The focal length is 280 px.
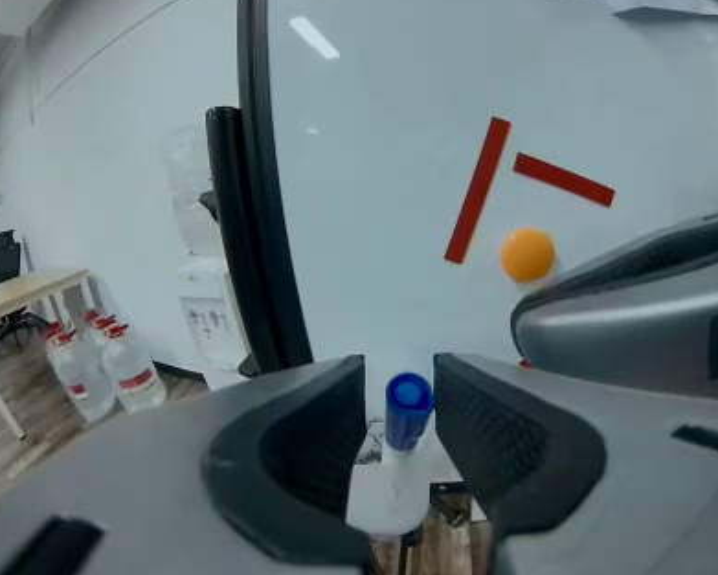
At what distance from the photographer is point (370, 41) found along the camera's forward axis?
0.11 m

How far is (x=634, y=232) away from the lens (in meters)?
0.11

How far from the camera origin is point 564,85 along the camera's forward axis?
9.2 centimetres

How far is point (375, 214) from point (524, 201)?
0.263ft

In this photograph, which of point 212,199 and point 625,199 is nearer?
point 625,199

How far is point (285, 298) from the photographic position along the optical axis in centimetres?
17.8

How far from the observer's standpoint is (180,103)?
3.343 ft

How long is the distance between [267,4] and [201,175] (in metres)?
0.99

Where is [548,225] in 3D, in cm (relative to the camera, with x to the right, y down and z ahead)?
(10.1, -3.0, 12.5)

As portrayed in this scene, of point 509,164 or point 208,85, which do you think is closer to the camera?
point 509,164

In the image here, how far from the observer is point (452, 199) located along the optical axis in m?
0.13

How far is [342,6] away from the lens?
0.10 meters

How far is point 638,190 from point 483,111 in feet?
0.34

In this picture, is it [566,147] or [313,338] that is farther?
[313,338]

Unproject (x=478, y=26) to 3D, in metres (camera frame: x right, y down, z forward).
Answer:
(0.057, -0.128, 0.090)

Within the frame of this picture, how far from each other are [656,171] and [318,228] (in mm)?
203

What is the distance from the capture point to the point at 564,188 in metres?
0.11
